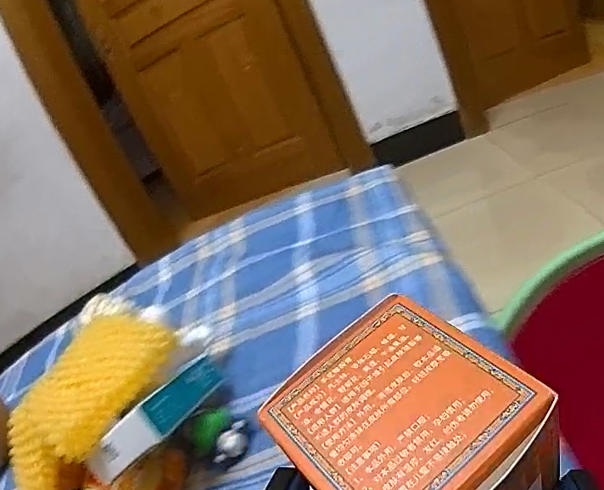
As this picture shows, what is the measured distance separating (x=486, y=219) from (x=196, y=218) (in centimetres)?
145.0

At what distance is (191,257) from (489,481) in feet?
1.440

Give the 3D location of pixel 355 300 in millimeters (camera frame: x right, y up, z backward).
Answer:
(33, -35, -325)

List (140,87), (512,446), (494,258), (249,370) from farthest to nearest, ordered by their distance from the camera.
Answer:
(140,87)
(494,258)
(249,370)
(512,446)

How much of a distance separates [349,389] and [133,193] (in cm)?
206.1

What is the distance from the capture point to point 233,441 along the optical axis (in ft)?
0.834

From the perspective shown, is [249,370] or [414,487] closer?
[414,487]

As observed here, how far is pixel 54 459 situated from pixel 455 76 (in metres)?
1.836

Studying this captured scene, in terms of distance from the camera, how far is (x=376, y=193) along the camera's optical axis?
17.38 inches

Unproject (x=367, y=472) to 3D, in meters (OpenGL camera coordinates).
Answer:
(0.011, -0.040, -0.086)

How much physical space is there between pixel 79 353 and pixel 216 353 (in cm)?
10.7

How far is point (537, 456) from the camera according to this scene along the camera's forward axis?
0.275 feet

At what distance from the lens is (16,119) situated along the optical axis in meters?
1.707

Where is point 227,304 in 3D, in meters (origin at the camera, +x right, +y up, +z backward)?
(-0.057, -0.043, -0.395)

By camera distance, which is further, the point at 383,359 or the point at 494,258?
the point at 494,258

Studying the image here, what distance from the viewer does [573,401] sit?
1.039ft

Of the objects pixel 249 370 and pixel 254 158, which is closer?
pixel 249 370

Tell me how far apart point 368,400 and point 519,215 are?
1356 millimetres

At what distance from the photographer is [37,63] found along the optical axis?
1633 mm

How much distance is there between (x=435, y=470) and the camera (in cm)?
8.1

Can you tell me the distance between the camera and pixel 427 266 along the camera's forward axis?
31.6 centimetres

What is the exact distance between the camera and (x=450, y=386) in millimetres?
93

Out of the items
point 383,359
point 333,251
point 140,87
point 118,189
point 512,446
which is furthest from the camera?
point 140,87
